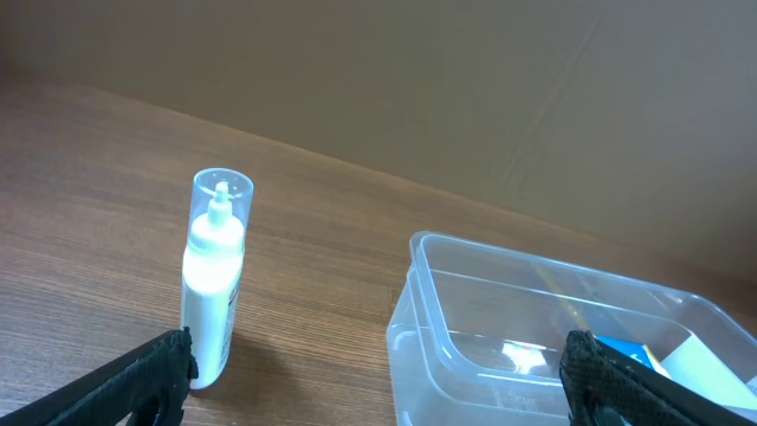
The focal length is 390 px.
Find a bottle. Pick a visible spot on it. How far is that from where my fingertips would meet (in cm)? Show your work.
Where the fingertips would meet: pixel (375, 350), depth ≈ 9.5 cm
Bottle: pixel (221, 191), depth ≈ 19.8 cm
Forward = object depth - fingertip depth = 19.8 - 9.5 = 10.3 cm
Right of the fingertips ≈ -8.1 cm
Down from the fingertips ≈ -4.6 cm
Straight-line distance = √(forward² + right² + down²) = √(10.3² + (-8.1)² + (-4.6)²) = 13.9 cm
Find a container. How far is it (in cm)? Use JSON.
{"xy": [495, 301], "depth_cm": 34.5}
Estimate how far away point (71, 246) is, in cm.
30.0
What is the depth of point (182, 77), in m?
0.54
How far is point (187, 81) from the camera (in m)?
0.54
